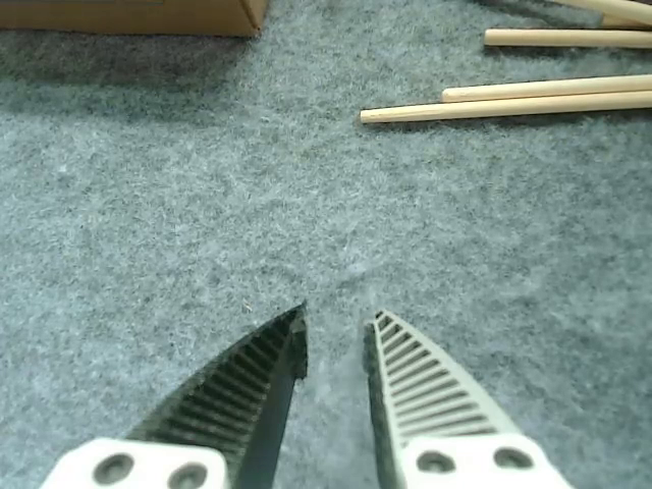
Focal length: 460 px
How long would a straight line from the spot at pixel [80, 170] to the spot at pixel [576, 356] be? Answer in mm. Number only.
196
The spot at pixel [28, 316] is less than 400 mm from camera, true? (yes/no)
yes
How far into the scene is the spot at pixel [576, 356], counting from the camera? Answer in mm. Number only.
141
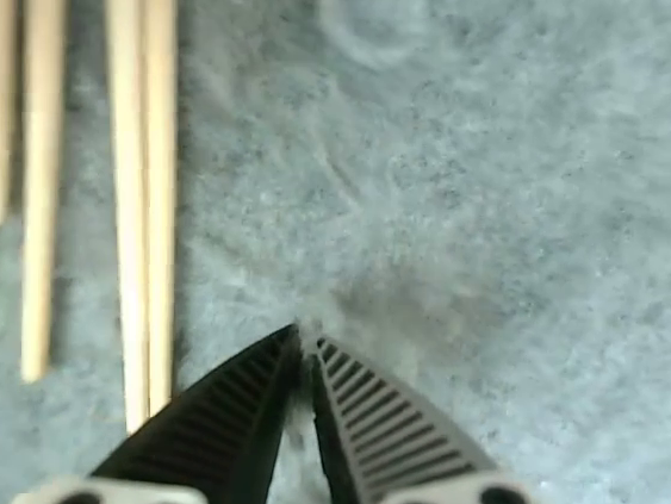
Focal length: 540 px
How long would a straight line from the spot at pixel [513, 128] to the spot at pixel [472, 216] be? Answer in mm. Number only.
23
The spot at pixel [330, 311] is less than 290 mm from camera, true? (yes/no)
yes
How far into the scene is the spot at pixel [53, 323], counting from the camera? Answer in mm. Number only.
128
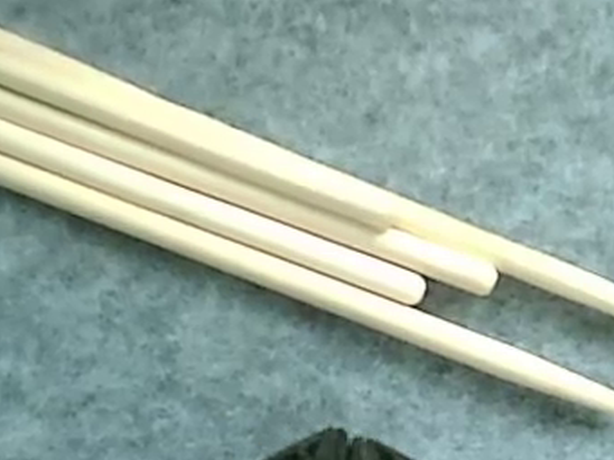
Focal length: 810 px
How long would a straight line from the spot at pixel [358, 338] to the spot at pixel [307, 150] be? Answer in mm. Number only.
36
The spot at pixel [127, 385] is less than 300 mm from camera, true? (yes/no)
yes
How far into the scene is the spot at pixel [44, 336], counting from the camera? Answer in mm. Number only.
148
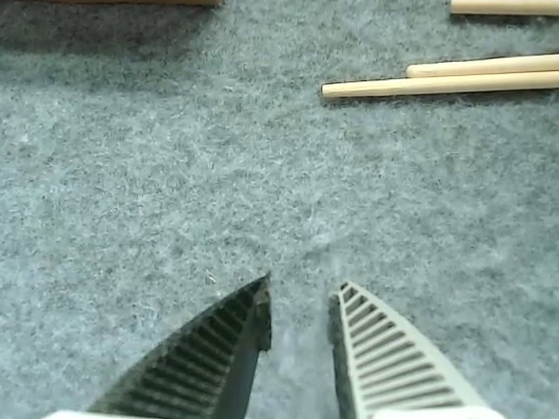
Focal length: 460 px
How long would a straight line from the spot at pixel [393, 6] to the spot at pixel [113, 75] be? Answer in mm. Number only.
116
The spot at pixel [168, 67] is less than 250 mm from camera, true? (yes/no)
yes
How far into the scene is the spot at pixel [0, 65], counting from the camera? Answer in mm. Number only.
210
